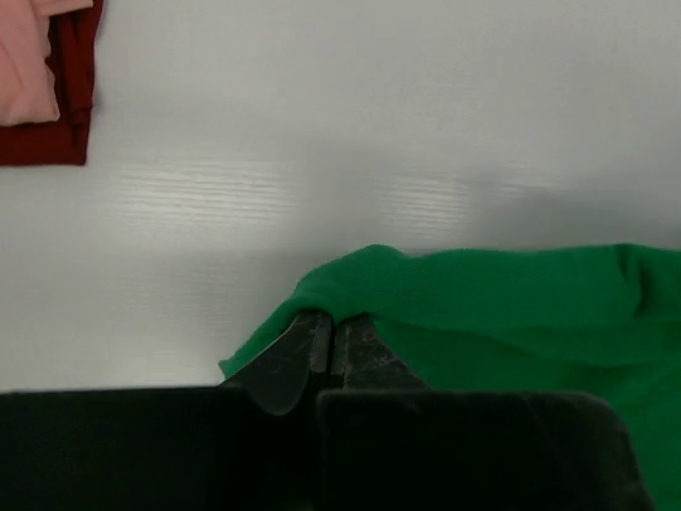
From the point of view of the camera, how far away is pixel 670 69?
16.05 inches

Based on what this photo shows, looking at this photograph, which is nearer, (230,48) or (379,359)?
(379,359)

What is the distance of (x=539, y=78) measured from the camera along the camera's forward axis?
1.301ft

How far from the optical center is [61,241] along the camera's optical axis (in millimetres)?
368

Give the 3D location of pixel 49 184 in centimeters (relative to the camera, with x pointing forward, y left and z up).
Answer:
(36.5, 21.3, 5.2)

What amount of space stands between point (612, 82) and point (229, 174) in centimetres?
32.7

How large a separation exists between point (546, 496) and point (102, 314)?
1.294 feet

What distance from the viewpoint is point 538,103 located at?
398 mm

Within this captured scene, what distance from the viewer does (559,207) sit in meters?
0.404

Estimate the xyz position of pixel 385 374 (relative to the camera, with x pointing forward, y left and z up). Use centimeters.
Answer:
(8.5, -0.8, -2.1)

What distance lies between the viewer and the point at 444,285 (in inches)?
10.95

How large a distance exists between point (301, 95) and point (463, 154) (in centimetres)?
13.7

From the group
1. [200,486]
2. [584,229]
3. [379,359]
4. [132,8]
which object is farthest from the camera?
[584,229]

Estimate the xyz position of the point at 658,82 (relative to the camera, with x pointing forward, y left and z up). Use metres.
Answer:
(0.407, -0.275, 0.149)

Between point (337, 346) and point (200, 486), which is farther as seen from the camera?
point (337, 346)

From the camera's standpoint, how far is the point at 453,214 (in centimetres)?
39.6

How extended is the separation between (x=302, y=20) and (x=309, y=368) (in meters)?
0.351

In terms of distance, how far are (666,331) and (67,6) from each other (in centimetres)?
46.0

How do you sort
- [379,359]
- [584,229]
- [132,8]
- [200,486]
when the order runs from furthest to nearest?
1. [584,229]
2. [132,8]
3. [379,359]
4. [200,486]

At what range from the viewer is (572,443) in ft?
0.104

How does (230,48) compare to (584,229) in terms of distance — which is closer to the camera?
(230,48)

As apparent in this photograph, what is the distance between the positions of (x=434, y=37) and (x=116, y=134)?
10.09 inches

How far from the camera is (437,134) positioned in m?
0.391
